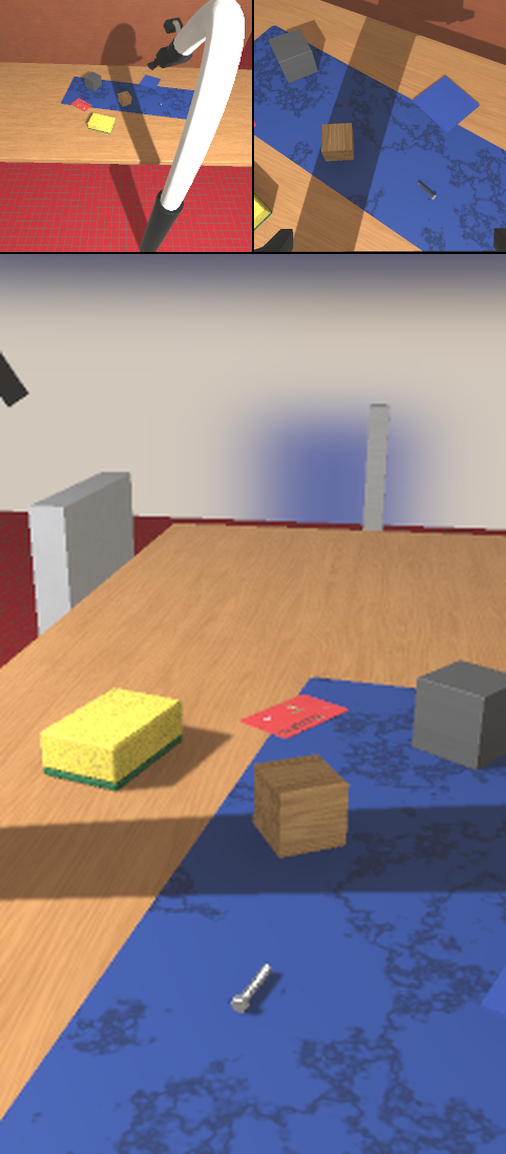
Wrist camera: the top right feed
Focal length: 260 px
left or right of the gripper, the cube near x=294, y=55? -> Left.
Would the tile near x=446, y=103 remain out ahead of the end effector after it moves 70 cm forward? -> No.
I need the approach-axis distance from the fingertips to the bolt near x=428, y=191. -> Around 28.5 cm.
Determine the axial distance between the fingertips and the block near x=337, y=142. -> Around 28.4 cm.
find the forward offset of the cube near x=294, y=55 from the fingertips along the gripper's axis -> Around 35.6 cm.
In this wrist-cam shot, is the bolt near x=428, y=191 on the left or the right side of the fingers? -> Right.
